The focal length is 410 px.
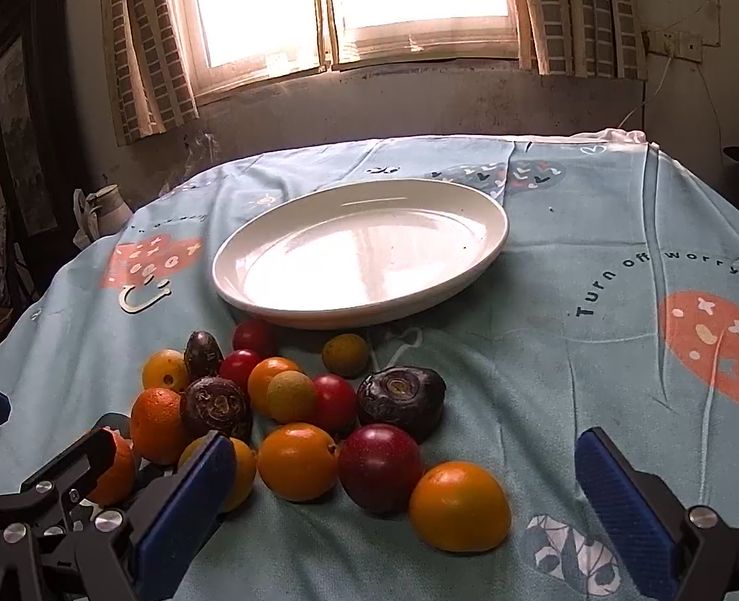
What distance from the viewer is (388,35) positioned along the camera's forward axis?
967mm

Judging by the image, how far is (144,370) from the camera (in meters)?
0.237

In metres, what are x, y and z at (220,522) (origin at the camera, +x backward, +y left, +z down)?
(-0.171, 0.077, 0.109)

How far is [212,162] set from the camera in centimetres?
116.7

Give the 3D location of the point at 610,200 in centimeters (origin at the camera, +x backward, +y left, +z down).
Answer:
(-35.7, -24.6, -10.7)

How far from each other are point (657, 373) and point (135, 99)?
1.331 meters

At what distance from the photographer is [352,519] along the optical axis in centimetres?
16.4

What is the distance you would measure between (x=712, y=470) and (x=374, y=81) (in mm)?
1172

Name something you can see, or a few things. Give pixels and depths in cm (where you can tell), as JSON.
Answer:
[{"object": "orange fruit", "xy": [460, 505], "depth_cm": 13.5}, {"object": "white plate", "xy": [480, 257]}, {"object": "dark red plum", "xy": [380, 468], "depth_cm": 15.8}]

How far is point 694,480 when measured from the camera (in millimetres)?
128

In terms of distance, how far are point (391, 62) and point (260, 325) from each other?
1015mm

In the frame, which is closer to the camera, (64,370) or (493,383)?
(493,383)

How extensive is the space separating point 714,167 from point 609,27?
59.0 centimetres

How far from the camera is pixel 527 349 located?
0.228 metres

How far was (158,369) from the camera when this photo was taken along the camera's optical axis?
0.772ft

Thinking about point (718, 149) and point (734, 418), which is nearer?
point (734, 418)

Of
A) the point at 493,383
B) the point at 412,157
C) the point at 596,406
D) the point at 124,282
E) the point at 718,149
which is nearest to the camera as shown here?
the point at 596,406

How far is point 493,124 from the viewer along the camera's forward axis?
1.048m
